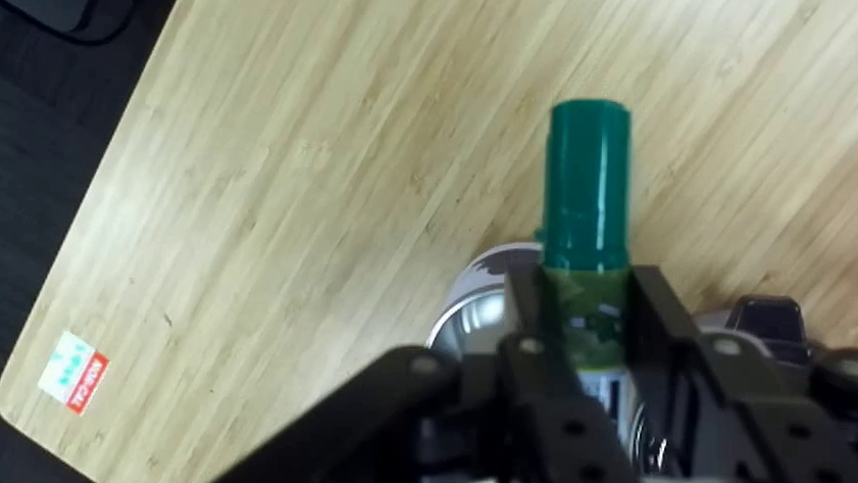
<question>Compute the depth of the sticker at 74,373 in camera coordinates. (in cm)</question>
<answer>50.3 cm</answer>
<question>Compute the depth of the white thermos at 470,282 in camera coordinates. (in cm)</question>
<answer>35.7 cm</answer>
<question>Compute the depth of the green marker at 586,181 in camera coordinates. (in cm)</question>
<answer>15.7 cm</answer>
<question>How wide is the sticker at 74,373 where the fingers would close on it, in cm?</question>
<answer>3.7 cm</answer>
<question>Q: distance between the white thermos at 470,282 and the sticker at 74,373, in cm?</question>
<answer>30.9 cm</answer>
